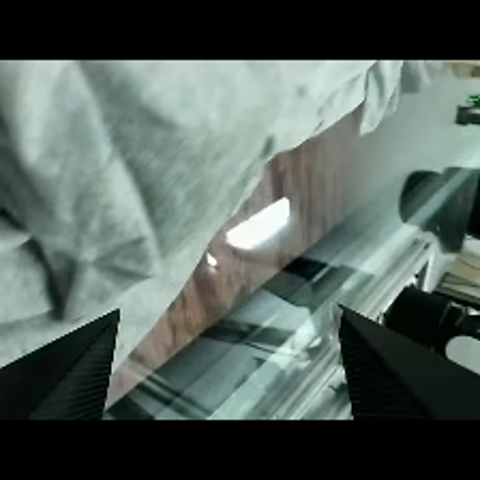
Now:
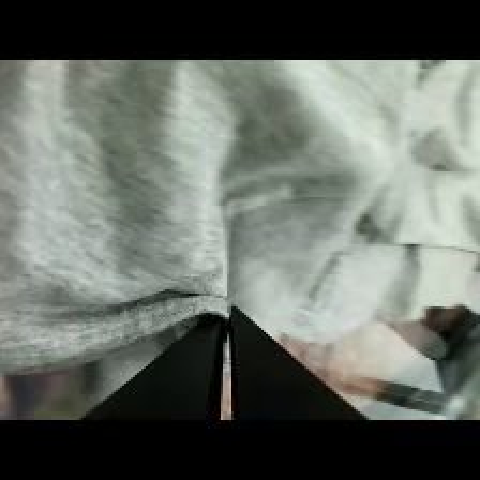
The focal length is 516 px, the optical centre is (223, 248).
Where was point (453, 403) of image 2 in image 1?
[299, 328]
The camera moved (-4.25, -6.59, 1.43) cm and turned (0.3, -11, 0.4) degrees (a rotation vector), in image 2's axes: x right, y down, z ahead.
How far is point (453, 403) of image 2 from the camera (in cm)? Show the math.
Match in image 1: (299, 328)
Lens distortion: small
Without the rotation = (299, 328) rotated by (-0.3, 11, -0.4) degrees = (405, 334)
Shift in y = 334 − 403 = -69 px
Pixels from centre = 334 − 248 = 86 px
Depth = (focal length × move down − pixels from centre × move ahead) / shift = (516 × (-6.59) − 86 × 1.43) / (-69) = (-3400.44 − 122.98) / (-69) = -3523.42 / (-69) = 51.1 cm
